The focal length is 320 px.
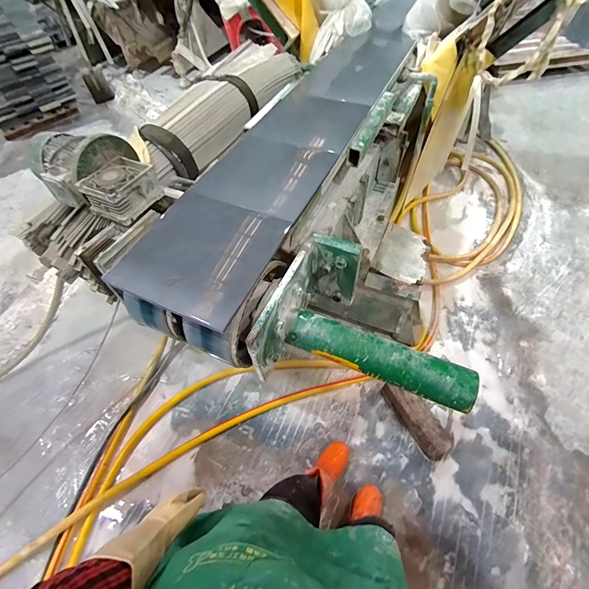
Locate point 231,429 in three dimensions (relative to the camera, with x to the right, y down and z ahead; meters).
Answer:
(-0.240, 0.517, 1.229)

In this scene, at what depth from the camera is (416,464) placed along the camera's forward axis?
115.8 centimetres

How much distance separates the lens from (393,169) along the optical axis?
1.304 meters

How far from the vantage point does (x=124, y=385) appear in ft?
4.291

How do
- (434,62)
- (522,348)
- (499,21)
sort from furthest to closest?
(522,348) → (434,62) → (499,21)

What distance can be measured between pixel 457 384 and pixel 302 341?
32.0 centimetres

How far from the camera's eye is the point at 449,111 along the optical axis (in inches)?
53.80

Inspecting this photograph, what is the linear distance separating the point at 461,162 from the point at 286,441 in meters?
1.958

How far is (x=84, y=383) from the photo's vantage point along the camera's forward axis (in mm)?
1256

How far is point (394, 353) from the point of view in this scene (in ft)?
2.168

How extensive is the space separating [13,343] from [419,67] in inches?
80.76

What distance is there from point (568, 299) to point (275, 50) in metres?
1.769

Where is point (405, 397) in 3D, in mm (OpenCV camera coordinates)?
(420, 388, 1212)

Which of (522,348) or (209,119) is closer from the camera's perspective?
(209,119)

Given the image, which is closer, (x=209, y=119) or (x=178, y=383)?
(x=209, y=119)

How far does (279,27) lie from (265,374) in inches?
62.00

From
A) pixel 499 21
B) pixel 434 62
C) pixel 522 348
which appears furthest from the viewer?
pixel 522 348

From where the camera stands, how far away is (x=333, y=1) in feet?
4.456

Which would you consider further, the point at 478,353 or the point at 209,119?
the point at 478,353

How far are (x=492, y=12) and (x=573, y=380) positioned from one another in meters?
1.417

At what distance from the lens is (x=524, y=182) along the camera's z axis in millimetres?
2008

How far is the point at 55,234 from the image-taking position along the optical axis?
39.08 inches

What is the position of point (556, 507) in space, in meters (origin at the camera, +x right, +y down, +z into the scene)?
(0.894, 0.727, 1.091)
